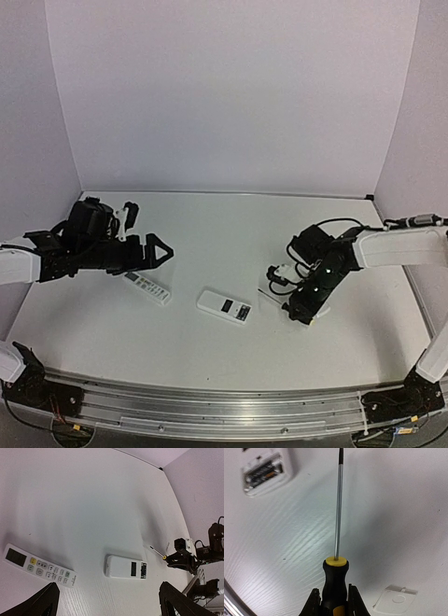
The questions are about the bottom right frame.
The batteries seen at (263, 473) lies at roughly 3.5 in from the camera.
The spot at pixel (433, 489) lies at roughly 3.6 in from the camera.
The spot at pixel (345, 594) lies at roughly 3.0 in from the camera.
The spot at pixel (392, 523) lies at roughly 4.1 in from the camera.
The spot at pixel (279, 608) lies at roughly 5.6 in from the camera.
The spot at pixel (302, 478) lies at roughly 4.1 in from the camera.
